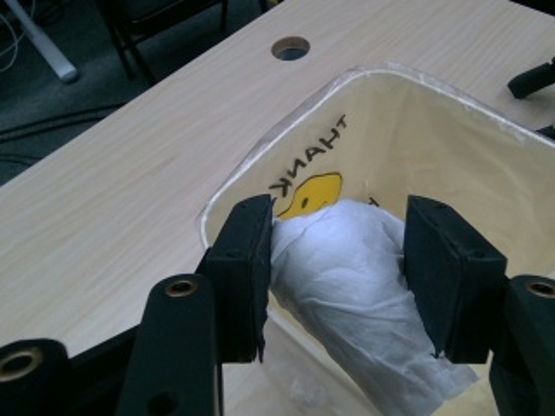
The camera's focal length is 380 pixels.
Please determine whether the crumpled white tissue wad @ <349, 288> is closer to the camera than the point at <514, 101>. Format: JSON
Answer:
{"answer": true}
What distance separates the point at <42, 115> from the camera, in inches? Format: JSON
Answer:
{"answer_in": 57}
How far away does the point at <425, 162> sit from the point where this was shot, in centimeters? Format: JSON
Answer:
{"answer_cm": 25}
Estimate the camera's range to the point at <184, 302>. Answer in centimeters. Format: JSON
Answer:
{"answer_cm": 7}
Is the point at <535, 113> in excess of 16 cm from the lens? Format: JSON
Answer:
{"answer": true}
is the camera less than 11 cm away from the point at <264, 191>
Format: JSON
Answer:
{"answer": false}
